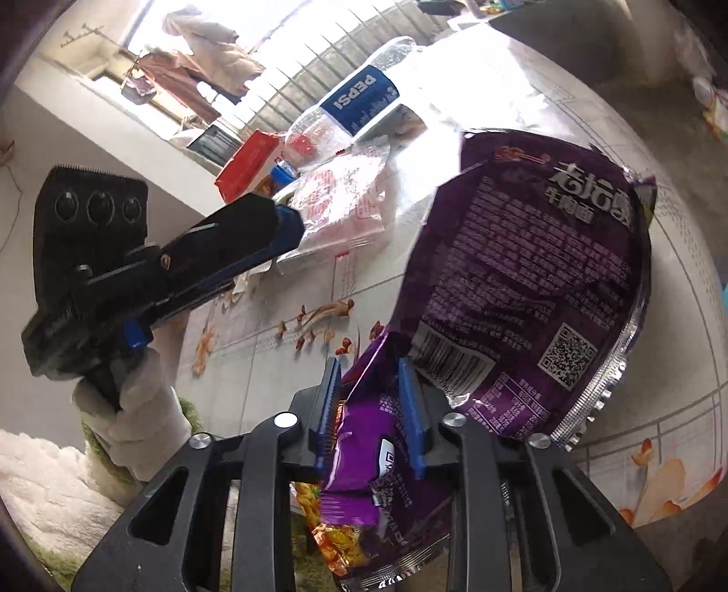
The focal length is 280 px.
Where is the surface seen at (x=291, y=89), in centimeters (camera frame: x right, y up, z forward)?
(-66.8, 174.1, 175.8)

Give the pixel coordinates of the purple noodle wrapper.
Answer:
(537,291)

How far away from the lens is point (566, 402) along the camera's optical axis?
7.9 cm

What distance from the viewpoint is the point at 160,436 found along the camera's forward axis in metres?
0.118

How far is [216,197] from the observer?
122.6 centimetres

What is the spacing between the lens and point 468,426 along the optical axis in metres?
0.072

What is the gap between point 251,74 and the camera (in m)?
1.195

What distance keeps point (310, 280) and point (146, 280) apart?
0.170 m

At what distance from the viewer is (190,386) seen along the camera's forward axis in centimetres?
37.0

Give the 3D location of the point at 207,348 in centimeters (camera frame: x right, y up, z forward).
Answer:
(-25.5, -7.5, 37.4)

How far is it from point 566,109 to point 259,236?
0.731ft

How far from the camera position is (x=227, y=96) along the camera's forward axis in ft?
4.452

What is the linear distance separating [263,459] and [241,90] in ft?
6.770

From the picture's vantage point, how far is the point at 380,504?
9.2 centimetres

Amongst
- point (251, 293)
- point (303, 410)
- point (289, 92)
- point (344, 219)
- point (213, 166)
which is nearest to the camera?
point (303, 410)

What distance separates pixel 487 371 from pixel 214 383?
0.329m

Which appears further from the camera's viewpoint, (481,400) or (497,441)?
(481,400)

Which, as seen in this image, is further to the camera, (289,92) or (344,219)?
(289,92)
